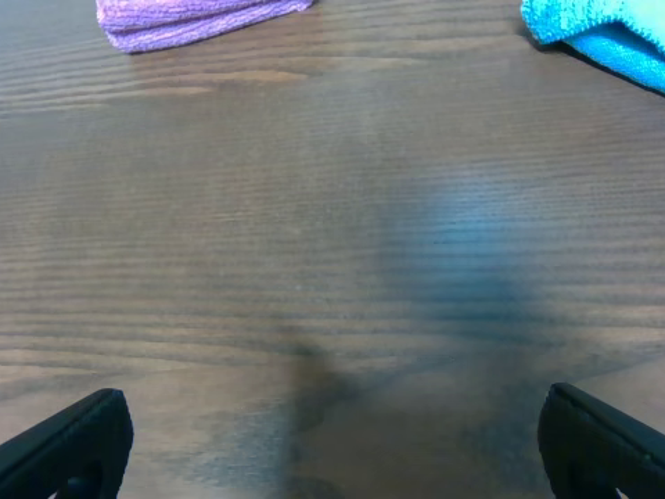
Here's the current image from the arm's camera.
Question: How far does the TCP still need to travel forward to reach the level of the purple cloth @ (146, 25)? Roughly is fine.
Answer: 266 mm

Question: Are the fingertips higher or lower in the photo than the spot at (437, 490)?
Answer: Higher

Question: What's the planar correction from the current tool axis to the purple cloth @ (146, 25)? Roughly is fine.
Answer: Left: 121 mm, then up: 76 mm

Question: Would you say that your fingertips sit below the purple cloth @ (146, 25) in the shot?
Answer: Yes

